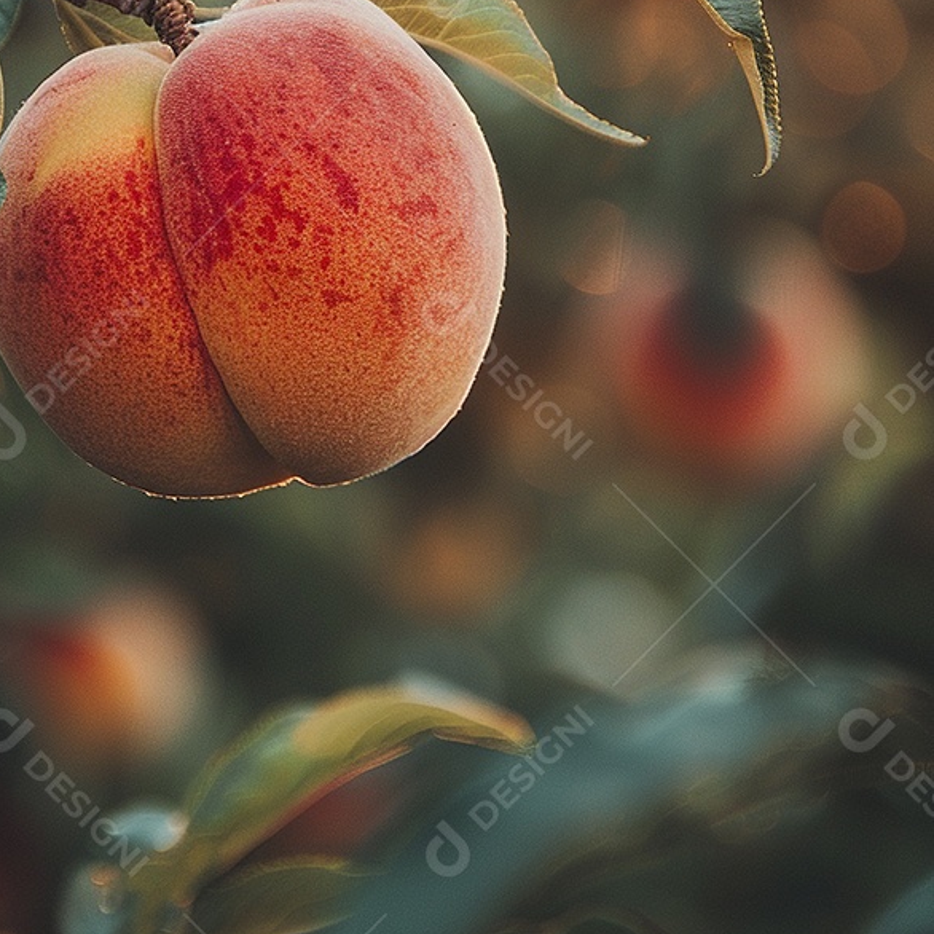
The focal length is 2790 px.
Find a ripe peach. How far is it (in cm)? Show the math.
Pixel: (247, 249)
Edge pixels: (16, 368), (480, 136)
Size in the image = sqrt((480 - 16)^2 + (368 - 136)^2) = 519 px
Actual size: about 7.4 cm
Depth = focal length * actual size / size in the image = 2790 * 7.4 / 519 = 39.8 cm
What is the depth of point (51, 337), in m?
0.401
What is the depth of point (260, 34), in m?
0.401
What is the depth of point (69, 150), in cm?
40.6
